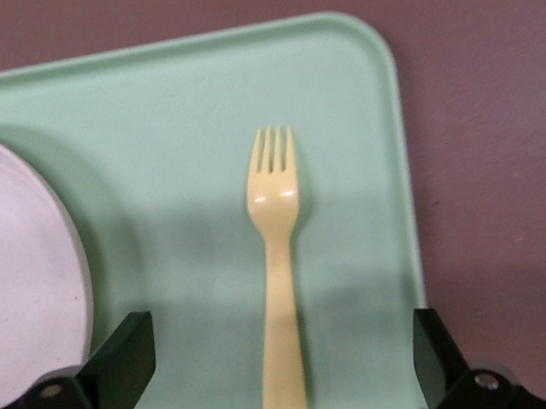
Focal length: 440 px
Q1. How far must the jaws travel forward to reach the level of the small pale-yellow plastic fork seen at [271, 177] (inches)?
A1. 2.2

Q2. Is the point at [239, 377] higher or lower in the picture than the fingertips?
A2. Lower.

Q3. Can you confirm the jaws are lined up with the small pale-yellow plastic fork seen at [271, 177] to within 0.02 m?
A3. No.

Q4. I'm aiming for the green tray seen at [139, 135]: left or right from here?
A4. left

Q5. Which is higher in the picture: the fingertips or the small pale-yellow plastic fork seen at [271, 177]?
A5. The small pale-yellow plastic fork seen at [271, 177].

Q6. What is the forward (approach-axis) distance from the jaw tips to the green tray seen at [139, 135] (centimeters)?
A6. 8.1

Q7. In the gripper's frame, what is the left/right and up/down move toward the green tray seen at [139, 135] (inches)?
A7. 3.2 to the left / 2.5 up

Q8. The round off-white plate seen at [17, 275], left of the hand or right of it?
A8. left

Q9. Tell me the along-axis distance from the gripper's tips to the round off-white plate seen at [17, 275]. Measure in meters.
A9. 0.078

